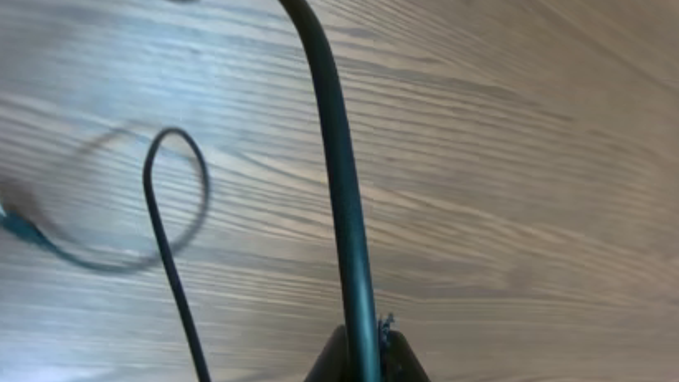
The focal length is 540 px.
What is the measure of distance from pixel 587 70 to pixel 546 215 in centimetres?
16.4

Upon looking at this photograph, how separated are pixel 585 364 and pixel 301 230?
1.362 ft

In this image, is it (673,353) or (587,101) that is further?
(673,353)

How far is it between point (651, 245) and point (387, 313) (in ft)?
1.306

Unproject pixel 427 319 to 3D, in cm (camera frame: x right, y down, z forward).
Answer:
(8.2, 12.0, 50.2)

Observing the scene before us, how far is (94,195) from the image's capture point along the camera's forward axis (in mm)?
358

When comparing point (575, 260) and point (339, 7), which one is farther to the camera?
point (575, 260)

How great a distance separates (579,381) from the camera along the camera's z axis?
0.623 metres

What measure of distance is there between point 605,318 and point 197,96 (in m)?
0.536

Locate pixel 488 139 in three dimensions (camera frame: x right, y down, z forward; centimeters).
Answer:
(14.3, -4.9, 50.6)

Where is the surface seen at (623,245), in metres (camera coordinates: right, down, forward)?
(0.345, 0.066, 0.630)

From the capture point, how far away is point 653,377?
700 mm

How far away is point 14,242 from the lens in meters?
0.342

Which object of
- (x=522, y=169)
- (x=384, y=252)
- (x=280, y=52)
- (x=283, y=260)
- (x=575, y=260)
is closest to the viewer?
(x=280, y=52)

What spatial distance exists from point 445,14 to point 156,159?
0.892ft

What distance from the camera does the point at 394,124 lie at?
45.5 cm

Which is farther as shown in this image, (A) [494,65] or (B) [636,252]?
(B) [636,252]

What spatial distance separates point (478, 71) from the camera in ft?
1.606

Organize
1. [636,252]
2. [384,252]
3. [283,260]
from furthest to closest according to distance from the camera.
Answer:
[636,252] > [384,252] > [283,260]

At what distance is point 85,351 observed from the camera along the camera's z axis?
37.1 cm

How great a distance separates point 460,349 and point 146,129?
35.5 centimetres

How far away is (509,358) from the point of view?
1.847 ft

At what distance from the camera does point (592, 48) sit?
558 mm
